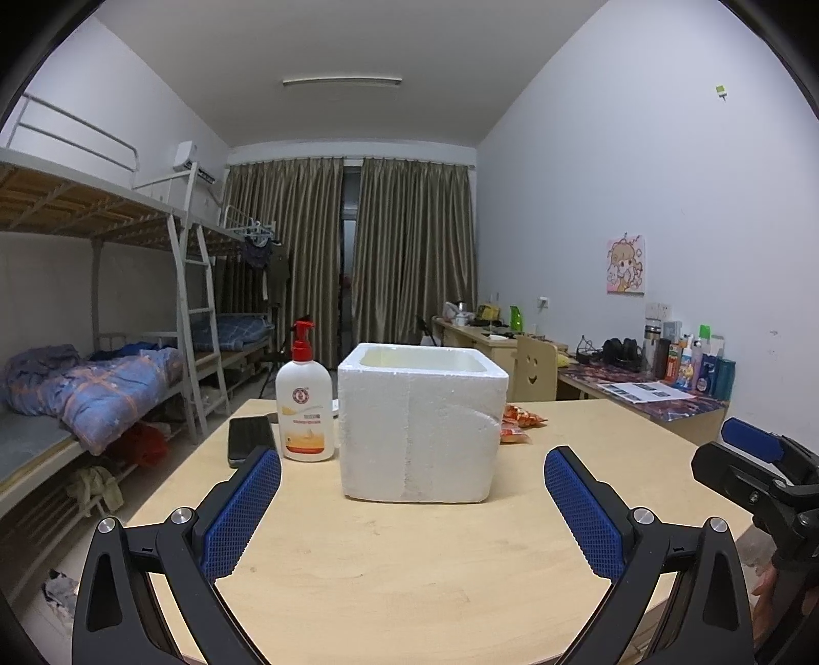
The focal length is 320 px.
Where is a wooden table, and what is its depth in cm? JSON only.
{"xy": [410, 553], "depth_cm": 26.0}
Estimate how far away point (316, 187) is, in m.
3.39
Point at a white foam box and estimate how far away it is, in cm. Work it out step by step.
Position in the image: (423, 427)
Opposite edges: (336, 420), (500, 429)
Size in pixels = sqrt((500 - 336)^2 + (429 - 420)^2) = 164 px
Physical size: about 17.4 cm
Distance from the camera = focal length * physical size / size in pixels = 320 * 17.4 / 164 = 34.0 cm
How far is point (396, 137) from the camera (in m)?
3.38
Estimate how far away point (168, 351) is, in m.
1.29
